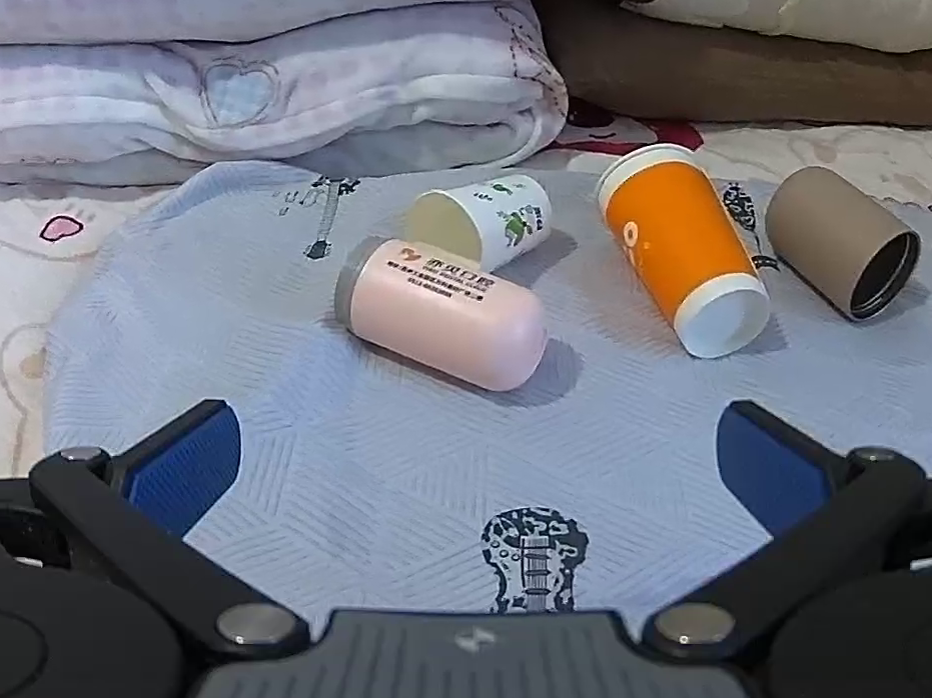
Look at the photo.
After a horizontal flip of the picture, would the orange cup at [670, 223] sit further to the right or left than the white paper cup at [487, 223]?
left

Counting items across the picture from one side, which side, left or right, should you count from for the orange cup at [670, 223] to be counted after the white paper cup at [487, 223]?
left

